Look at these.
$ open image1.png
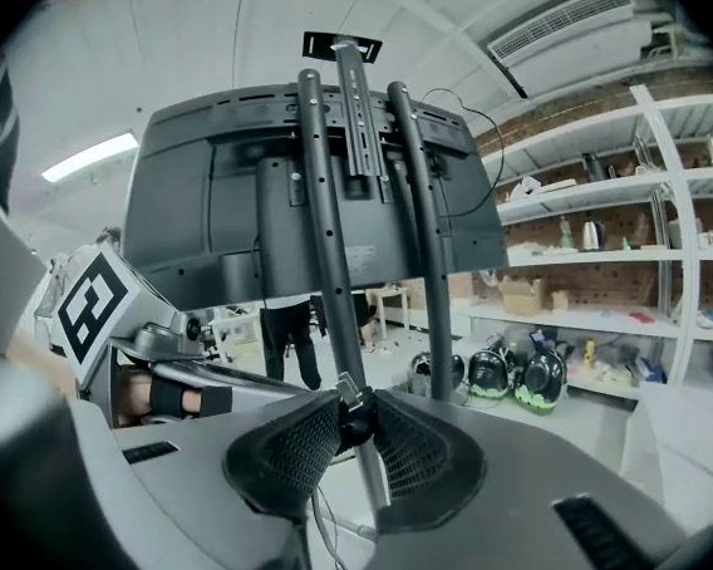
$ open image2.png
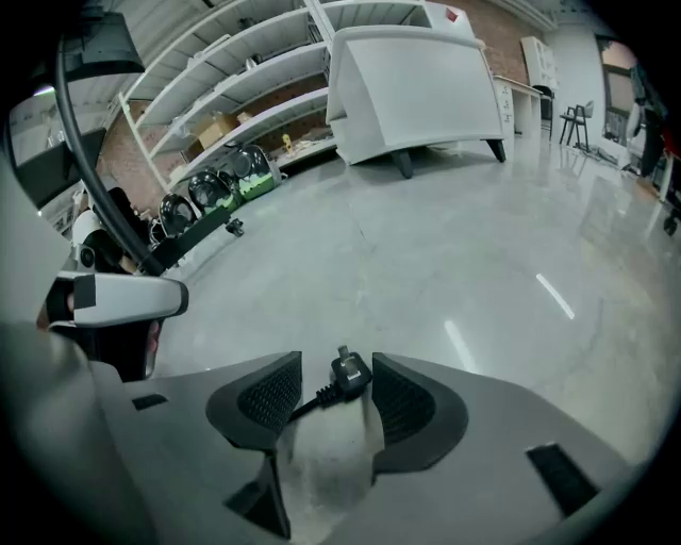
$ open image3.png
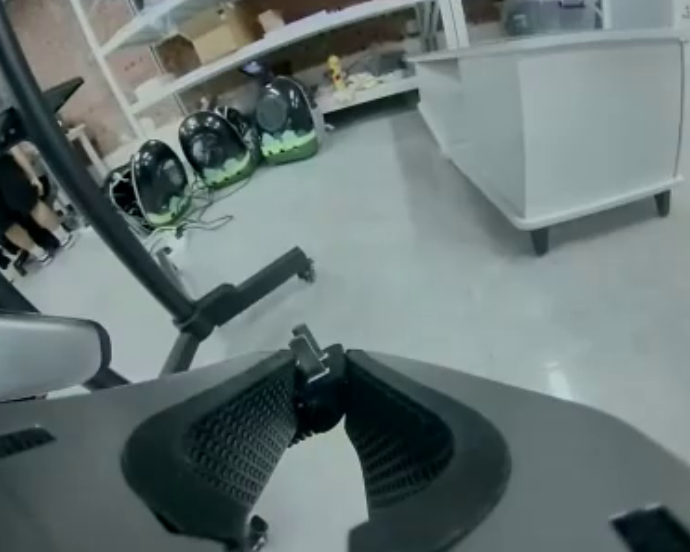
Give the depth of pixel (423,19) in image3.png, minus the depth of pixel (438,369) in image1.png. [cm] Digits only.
95.0

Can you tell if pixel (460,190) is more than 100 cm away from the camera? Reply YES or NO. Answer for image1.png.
NO

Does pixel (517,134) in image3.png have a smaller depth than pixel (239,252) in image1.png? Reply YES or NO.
NO

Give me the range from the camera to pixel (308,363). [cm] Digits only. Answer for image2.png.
13.0

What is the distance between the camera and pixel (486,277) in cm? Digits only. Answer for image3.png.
57.7

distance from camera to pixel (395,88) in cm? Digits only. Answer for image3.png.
127.1

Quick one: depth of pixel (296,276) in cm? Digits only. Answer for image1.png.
36.9

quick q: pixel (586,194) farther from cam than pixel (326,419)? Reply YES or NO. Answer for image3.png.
YES

